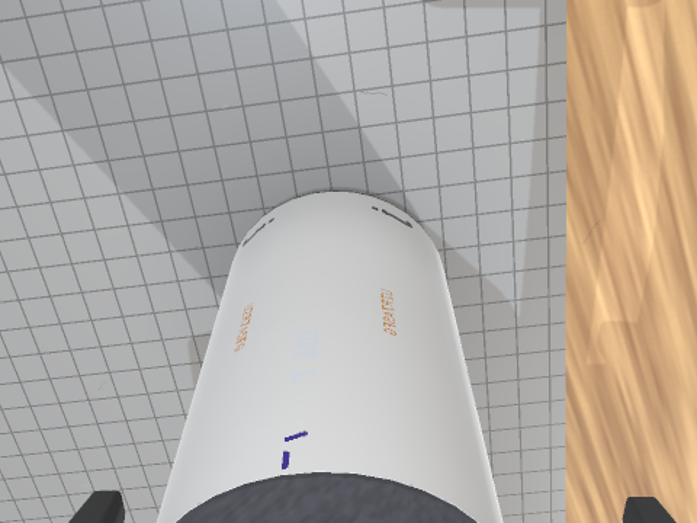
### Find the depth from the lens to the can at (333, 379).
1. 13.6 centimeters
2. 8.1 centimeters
1.

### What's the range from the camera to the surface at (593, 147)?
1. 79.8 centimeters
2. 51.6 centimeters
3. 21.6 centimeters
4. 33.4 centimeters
3.

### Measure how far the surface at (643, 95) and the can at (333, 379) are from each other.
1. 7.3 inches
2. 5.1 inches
2.

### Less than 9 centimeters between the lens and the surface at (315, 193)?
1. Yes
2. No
2.

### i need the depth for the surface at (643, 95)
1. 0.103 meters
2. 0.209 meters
2.

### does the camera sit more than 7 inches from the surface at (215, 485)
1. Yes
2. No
2.

